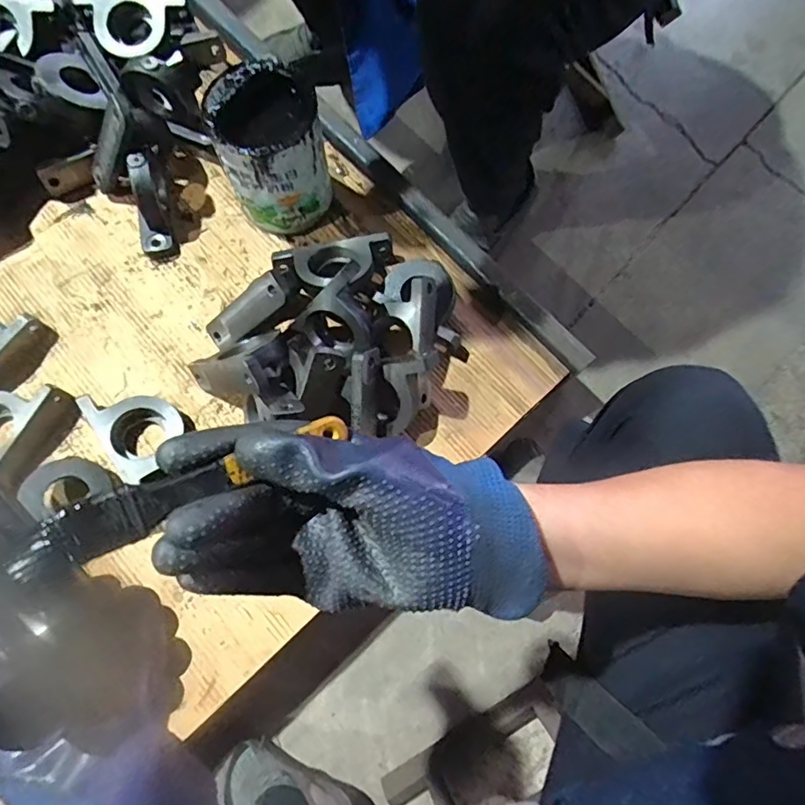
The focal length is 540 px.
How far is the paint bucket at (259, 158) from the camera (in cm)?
67.1
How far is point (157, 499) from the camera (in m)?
0.230
